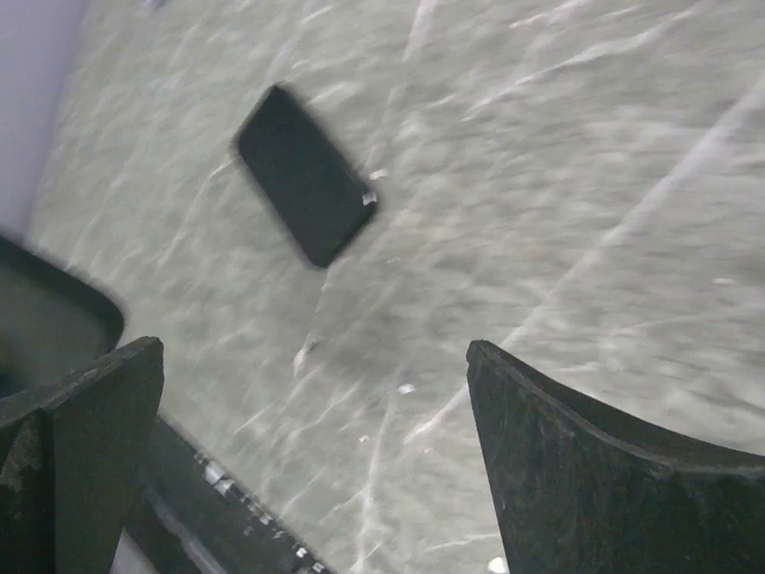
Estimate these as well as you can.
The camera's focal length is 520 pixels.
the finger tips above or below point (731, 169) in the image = below
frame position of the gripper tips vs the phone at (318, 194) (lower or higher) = lower
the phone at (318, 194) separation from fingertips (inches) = 9.4
